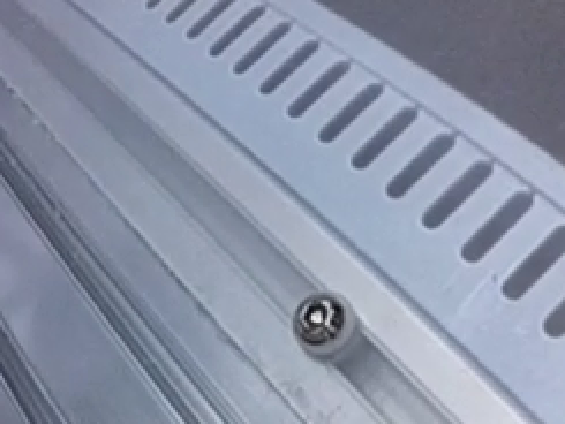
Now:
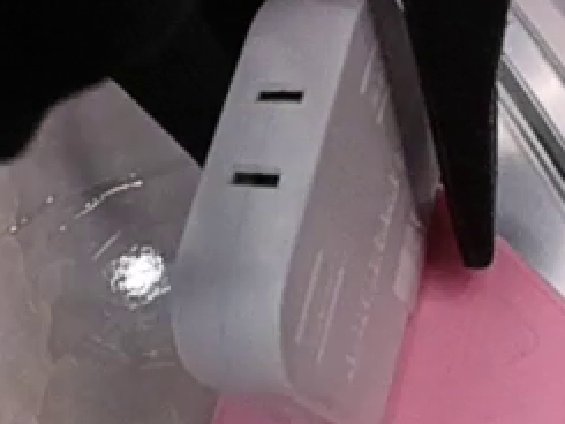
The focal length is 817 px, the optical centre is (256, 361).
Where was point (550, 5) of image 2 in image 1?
[93, 127]
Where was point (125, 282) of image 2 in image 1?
out of view
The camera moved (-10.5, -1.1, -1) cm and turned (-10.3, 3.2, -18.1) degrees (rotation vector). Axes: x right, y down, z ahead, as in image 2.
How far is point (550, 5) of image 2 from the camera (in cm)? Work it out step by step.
Match in image 1: (93, 127)
Lens distortion: too large to triangulate
Estimated depth ≈ 19.6 cm
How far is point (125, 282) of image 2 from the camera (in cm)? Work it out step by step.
Match in image 1: out of view, so can't triangulate
Estimated depth ≈ 21.2 cm
